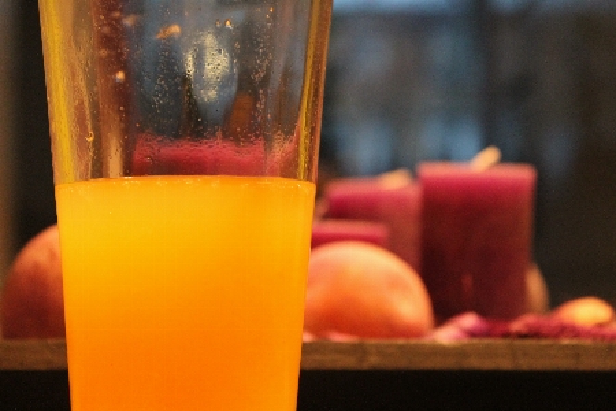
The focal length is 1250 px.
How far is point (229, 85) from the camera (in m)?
0.514
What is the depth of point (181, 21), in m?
0.511
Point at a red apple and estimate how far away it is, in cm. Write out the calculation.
Location: (364, 293)
Edges: (308, 278), (431, 311)
Apparent size = sqrt((431 - 308)^2 + (311 - 278)^2) = 127 px
Real size: about 7.1 cm
Depth = focal length * real size / apparent size = 1250 * 7.1 / 127 = 69.9 cm
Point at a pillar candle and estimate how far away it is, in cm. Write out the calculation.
Location: (477, 237)
Edges: (477, 170), (478, 313)
Apparent size = sqrt((478 - 477)^2 + (313 - 170)^2) = 143 px
Real size: about 9.2 cm
Depth = focal length * real size / apparent size = 1250 * 9.2 / 143 = 80.4 cm
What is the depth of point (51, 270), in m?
0.684
